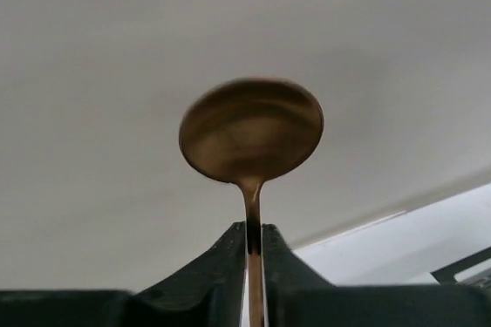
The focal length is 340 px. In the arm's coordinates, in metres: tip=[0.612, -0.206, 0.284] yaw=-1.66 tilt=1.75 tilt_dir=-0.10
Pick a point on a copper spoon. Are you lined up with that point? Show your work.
Copper spoon: pixel (251, 129)
Going straight down, the gripper lands at: (251, 230)
Gap right in the image ≈ 0.003 m
Gap up in the image ≈ 0.016 m
Image right, in the arm's axes = (cos(yaw), sin(yaw)) = (cos(-1.66), sin(-1.66)) = (-0.089, -0.996)
Image up, in the arm's axes = (-sin(yaw), cos(yaw)) = (0.996, -0.089)
Move = gap right × image right + gap up × image up = 0.003 × (-0.089, -0.996) + 0.016 × (0.996, -0.089) = (0.016, -0.004) m
Target = tip + move = (0.612, -0.206) + (0.016, -0.004) = (0.628, -0.210) m
Length of the move = √(0.016² + (-0.004)²) = 0.016 m
Lined up (within 0.02 m)? 0.016 < 0.02, so yes
